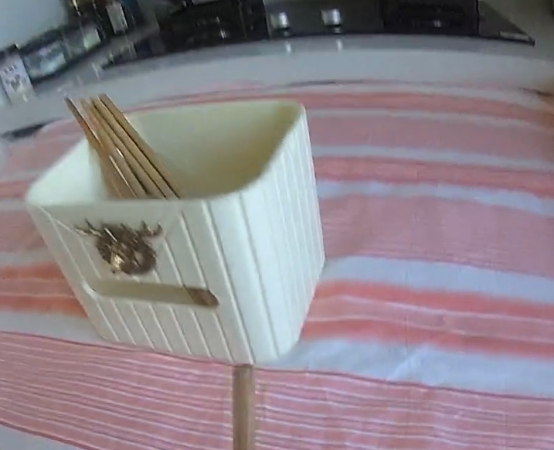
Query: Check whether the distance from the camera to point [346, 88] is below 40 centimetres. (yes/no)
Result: No
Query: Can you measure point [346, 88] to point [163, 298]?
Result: 48.1 centimetres
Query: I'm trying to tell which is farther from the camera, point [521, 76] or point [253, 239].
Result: Point [521, 76]
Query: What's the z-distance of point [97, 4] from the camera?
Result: 107.7 centimetres
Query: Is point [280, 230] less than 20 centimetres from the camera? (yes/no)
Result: No
